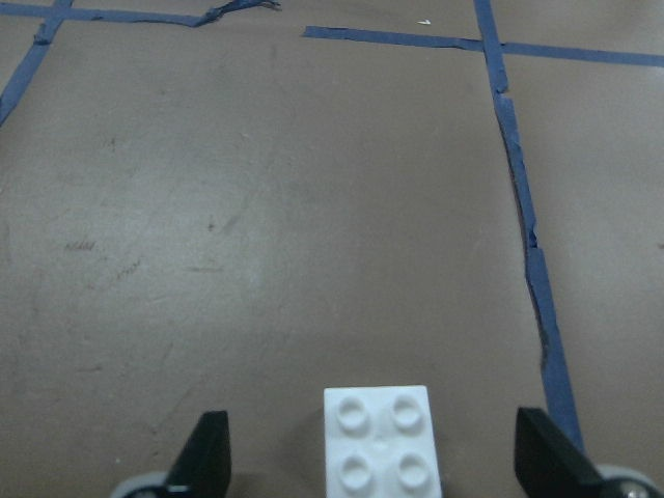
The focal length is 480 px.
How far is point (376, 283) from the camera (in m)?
0.190
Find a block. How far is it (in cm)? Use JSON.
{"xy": [379, 430], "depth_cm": 14.1}
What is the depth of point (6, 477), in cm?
14.8
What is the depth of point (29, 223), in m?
0.196
